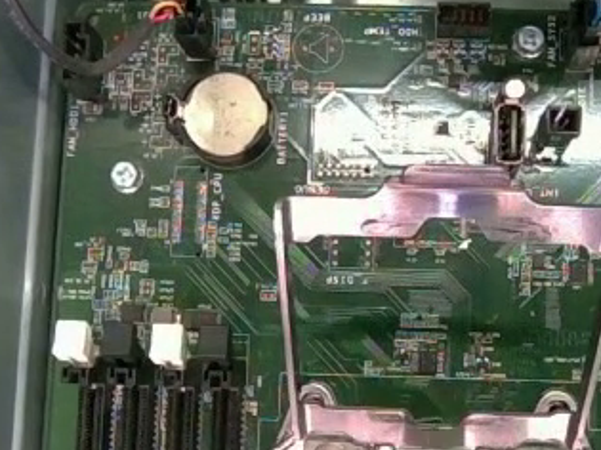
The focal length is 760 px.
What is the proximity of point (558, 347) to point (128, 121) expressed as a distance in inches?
4.53

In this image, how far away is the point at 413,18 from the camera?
0.187m

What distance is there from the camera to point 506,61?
7.19 inches

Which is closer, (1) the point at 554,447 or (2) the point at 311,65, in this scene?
(1) the point at 554,447

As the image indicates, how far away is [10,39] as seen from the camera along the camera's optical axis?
17.6 cm

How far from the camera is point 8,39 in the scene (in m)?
0.175

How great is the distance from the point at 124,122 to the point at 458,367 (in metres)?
0.098

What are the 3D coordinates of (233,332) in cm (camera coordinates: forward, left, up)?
(17.7, 1.5, -2.5)

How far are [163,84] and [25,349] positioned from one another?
2.75 inches

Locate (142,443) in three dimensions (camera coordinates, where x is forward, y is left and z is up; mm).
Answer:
(172, 36, -49)

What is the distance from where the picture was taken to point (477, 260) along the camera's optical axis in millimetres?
173

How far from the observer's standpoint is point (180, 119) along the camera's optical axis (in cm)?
18.3

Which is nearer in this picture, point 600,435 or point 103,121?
point 600,435

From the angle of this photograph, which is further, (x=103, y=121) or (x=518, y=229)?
(x=103, y=121)

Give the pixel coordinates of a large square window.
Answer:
[447,210]

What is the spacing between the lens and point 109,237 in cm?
18.6

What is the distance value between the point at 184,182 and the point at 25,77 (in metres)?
0.041

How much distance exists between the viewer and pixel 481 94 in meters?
0.181
